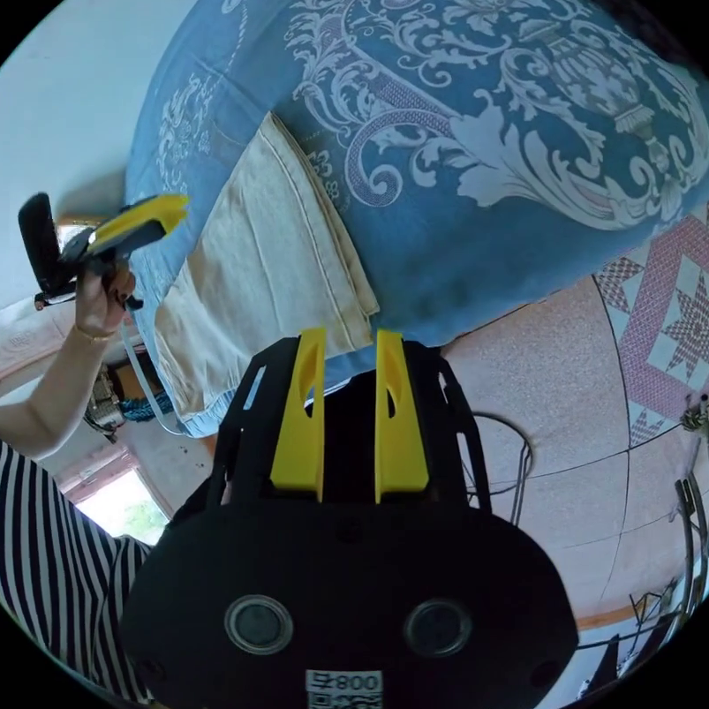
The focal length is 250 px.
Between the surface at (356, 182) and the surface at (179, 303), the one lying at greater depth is the surface at (179, 303).
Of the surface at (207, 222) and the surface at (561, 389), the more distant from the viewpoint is the surface at (561, 389).
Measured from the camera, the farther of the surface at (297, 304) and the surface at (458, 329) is the surface at (297, 304).
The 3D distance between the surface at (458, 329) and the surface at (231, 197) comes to 35 centimetres.
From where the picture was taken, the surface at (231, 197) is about 29 centimetres away.
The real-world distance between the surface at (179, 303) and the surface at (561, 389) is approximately 115 centimetres.
